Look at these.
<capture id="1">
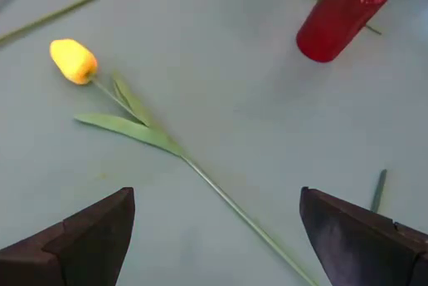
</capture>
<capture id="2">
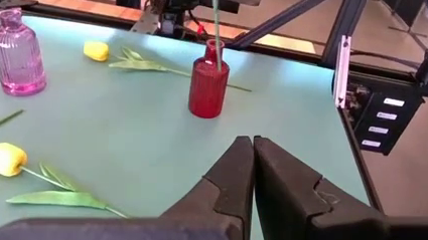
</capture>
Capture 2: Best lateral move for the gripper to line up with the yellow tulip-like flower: left.
